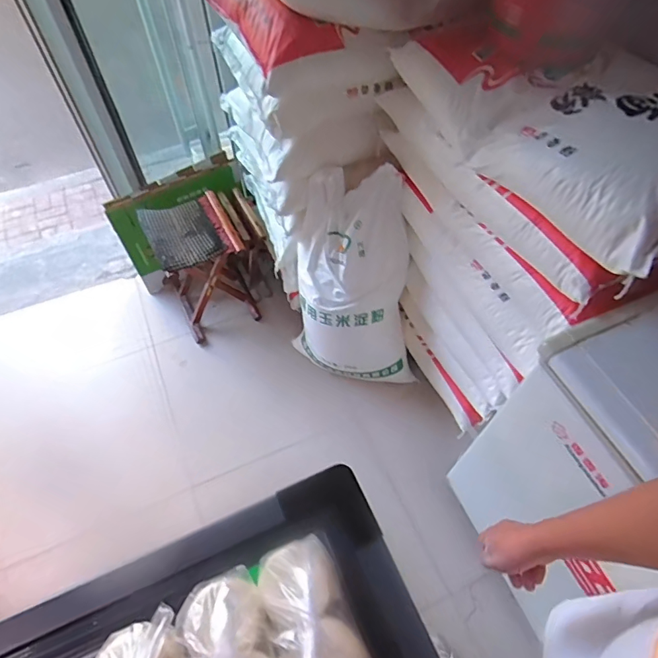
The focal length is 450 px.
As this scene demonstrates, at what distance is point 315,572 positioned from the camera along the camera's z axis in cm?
54.7

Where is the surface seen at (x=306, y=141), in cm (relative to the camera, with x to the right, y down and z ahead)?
(-6.9, -57.0, 137.1)

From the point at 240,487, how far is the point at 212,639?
3.500ft

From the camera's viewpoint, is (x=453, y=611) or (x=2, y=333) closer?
(x=453, y=611)

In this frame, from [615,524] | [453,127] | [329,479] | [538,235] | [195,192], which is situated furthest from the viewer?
[195,192]

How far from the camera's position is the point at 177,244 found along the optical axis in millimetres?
1590

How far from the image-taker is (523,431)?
1.069m

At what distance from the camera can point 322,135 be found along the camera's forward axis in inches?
53.65

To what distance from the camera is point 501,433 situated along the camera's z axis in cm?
110.7

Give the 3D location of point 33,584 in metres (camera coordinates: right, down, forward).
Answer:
(-0.942, 0.814, 1.440)

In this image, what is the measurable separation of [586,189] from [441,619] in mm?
1179

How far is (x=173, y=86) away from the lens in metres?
2.217

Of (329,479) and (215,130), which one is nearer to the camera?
(329,479)

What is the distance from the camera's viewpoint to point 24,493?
1.516 m

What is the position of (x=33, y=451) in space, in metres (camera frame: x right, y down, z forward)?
(-1.030, 0.427, 1.574)

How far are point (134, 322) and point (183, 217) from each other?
1.705 ft

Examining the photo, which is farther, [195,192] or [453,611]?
[195,192]

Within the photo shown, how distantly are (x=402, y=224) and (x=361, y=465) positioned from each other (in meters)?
0.814

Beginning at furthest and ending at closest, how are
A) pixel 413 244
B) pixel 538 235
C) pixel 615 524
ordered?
pixel 413 244, pixel 538 235, pixel 615 524

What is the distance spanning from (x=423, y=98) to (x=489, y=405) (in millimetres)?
836

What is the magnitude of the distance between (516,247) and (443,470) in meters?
0.843

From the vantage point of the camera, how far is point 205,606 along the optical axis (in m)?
0.539

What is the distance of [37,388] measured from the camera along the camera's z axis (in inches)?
67.59
